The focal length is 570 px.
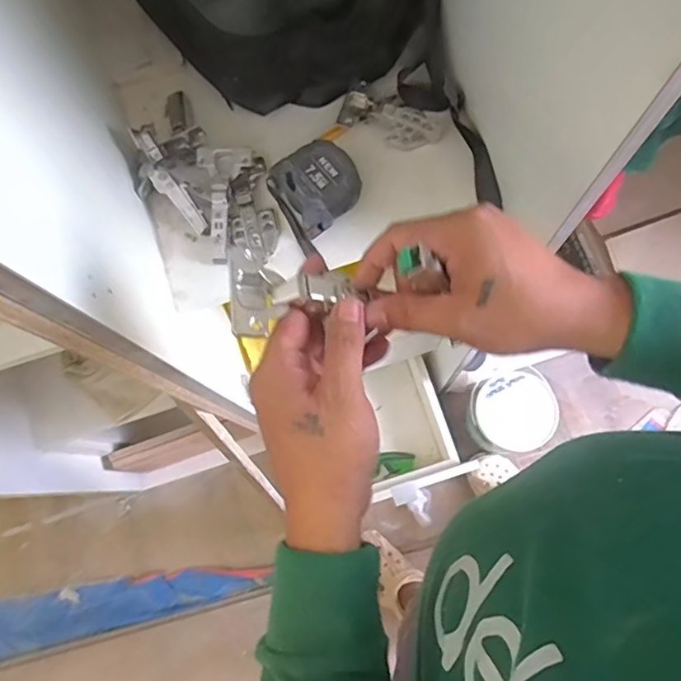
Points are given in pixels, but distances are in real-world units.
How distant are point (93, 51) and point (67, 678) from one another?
4.634ft

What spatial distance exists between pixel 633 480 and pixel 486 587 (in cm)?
9.7

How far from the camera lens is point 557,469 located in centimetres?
35.6

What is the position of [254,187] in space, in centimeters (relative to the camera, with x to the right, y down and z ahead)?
(-9.5, -16.9, 63.5)

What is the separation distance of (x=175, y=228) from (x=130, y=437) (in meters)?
0.864

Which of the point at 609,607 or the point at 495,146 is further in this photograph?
the point at 495,146

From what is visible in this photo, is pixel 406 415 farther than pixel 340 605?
Yes

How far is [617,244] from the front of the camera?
4.184ft

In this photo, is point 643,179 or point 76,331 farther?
point 643,179

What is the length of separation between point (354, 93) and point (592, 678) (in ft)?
1.936

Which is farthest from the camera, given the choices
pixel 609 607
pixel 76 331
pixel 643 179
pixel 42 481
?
pixel 643 179

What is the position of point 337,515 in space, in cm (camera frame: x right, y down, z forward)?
(-0.2, 9.4, 30.9)

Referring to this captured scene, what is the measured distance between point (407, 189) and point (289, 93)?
16.8cm

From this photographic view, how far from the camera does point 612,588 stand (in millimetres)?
254

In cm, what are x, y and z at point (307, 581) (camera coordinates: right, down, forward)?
(-1.8, 12.9, 30.7)

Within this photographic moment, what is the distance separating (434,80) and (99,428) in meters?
0.935

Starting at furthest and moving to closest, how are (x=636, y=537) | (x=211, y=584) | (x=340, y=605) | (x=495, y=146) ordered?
1. (x=211, y=584)
2. (x=495, y=146)
3. (x=340, y=605)
4. (x=636, y=537)

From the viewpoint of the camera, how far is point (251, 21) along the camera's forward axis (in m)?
0.513

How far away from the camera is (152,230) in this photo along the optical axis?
62.4 cm

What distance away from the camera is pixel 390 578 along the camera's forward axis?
1263mm

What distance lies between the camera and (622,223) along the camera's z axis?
1.321 meters

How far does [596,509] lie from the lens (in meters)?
0.301

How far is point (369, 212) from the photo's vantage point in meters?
0.624
